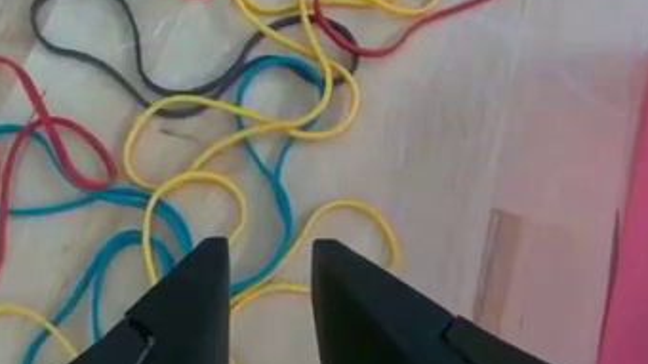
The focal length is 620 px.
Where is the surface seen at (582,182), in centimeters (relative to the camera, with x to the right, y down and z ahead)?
(9.2, 0.0, 24.1)

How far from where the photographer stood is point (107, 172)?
0.679 feet

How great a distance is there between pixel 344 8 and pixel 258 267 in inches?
4.22

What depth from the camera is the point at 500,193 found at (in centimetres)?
23.4

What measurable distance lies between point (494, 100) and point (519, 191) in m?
0.04

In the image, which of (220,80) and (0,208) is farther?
(220,80)

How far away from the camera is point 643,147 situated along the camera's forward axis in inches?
9.73

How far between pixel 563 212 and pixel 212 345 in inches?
7.58

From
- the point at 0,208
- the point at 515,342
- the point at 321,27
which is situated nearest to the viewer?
the point at 0,208

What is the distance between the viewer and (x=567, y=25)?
26.3cm

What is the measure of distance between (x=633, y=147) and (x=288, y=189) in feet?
0.43

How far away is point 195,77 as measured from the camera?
22.5 centimetres

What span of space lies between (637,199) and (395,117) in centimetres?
8.8

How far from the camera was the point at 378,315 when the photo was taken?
0.263 feet

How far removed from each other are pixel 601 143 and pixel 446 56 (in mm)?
65

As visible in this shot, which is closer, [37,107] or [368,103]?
[37,107]

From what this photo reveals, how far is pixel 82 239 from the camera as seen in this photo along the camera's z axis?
199 millimetres

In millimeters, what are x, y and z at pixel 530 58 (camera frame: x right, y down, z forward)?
(79, -48, 255)

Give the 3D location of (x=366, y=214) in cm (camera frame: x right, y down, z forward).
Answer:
(1.4, 1.1, 22.1)

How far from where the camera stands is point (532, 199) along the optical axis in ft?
0.77

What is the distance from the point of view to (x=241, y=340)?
7.85 inches

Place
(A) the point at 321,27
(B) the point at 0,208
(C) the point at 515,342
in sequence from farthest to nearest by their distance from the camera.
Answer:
1. (A) the point at 321,27
2. (C) the point at 515,342
3. (B) the point at 0,208

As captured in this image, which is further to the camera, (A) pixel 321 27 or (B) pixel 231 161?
(A) pixel 321 27
